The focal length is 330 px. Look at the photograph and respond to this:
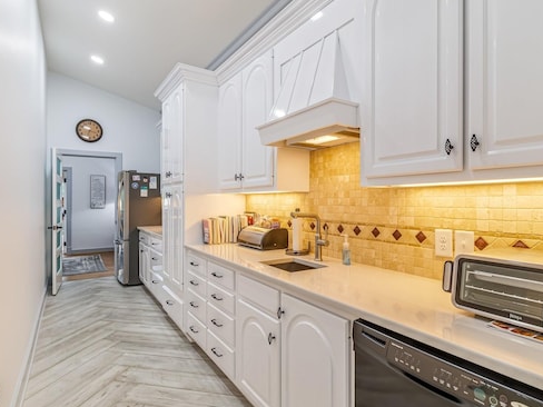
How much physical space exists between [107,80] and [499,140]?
18.6 feet

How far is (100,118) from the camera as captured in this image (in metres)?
5.74

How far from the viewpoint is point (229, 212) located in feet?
10.5

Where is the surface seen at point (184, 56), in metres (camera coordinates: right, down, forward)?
(-0.99, -1.68, 3.74)

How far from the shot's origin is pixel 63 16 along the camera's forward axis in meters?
3.68

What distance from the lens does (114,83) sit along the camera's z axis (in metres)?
5.33

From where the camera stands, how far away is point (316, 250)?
6.91 feet

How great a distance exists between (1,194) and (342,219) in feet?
6.03

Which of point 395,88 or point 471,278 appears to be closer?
point 471,278

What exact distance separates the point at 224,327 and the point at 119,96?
5.11m

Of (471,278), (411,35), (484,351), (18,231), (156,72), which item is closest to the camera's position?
(484,351)

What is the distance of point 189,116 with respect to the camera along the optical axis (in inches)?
117

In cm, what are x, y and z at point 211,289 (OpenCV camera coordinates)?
(-43, 63, 241)

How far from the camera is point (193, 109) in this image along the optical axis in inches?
117

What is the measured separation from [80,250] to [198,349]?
6212 mm

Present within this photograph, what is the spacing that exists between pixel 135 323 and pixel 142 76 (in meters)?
3.32

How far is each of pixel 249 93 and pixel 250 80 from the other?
10cm

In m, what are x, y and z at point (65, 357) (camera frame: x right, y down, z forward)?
(-1.70, 1.27, 2.75)

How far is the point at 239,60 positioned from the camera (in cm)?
267

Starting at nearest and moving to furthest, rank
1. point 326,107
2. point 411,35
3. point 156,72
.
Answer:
1. point 411,35
2. point 326,107
3. point 156,72

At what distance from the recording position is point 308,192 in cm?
243
